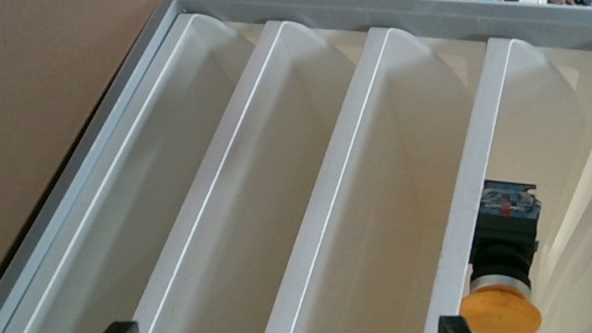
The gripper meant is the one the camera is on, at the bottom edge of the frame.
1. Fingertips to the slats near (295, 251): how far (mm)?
72 millimeters.
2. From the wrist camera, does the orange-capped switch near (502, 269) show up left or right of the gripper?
Right.
